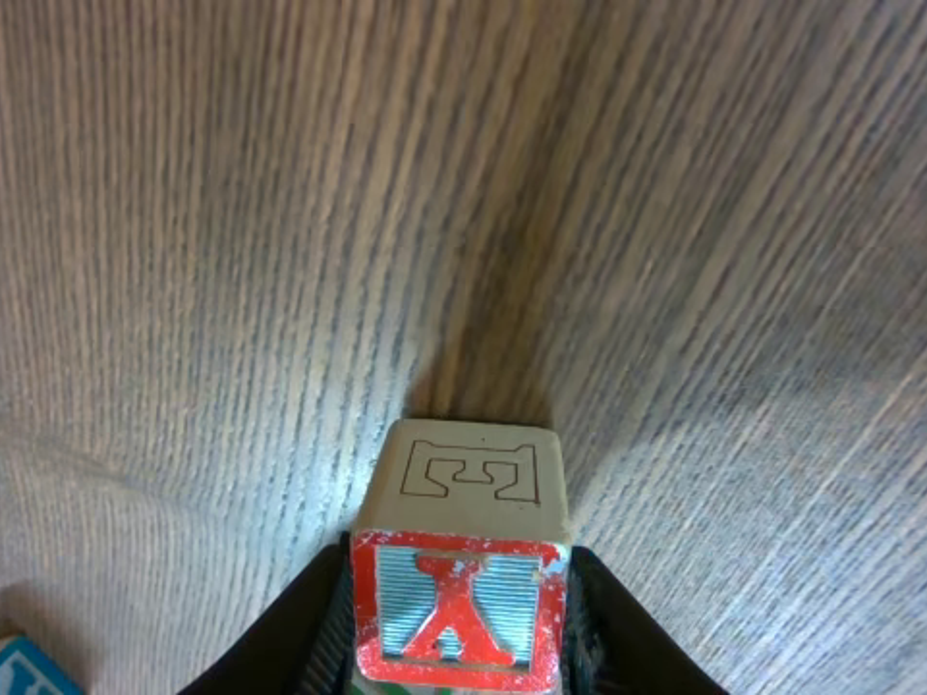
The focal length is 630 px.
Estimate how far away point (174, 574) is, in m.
0.151
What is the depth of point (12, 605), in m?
0.173
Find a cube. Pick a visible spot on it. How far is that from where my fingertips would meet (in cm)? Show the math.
Where the fingertips would meet: pixel (458, 575), depth ≈ 9.5 cm
Cube: pixel (462, 543), depth ≈ 8.4 cm
Ahead = object depth - fingertip depth = 8.4 - 9.5 = -1.1 cm
Right of the fingertips ≈ 0.1 cm
Down from the fingertips ≈ -0.8 cm
Straight-line distance = sqrt(ahead^2 + right^2 + down^2) = sqrt((-1.1)^2 + 0.1^2 + (-0.8)^2) = 1.4 cm
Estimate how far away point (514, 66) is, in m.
0.088
